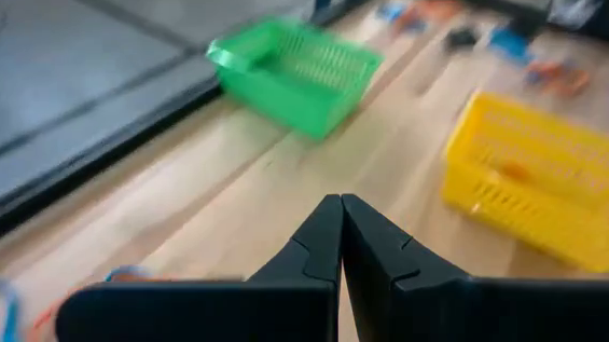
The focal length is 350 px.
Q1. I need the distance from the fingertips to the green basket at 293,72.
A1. It measures 0.343 m.

